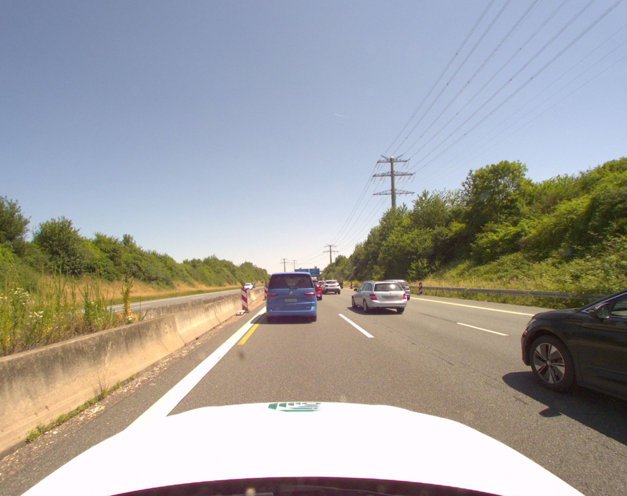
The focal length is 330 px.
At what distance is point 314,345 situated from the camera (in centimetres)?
748

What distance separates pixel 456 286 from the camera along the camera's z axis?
3001cm

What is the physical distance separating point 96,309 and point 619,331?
688cm

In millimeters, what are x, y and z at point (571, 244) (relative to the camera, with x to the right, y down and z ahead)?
(16539, -108, 22421)

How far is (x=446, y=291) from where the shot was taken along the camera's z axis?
2894 cm

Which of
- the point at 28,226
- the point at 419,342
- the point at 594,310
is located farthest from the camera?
the point at 28,226

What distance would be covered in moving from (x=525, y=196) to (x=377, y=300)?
29052 millimetres

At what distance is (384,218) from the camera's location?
69.6 meters

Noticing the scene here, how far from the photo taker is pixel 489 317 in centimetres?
1245

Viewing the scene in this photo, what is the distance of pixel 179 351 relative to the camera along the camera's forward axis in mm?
6803

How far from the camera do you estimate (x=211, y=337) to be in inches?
343

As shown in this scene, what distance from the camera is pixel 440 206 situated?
49.6 metres

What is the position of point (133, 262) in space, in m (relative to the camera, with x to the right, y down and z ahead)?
(-32.07, 2.53, 55.67)

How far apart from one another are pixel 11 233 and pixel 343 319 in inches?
1458

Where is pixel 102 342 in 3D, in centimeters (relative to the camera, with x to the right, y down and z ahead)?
(-309, 136, 443)

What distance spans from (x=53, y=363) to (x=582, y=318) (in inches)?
243

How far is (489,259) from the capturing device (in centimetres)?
3125

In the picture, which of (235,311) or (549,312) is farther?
(235,311)

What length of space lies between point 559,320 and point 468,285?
22356 mm

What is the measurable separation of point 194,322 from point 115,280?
47.5m

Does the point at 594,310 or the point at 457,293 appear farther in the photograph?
the point at 457,293

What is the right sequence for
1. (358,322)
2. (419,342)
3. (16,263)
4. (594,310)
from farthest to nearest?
(16,263), (358,322), (419,342), (594,310)

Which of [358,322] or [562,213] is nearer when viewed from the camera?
[358,322]
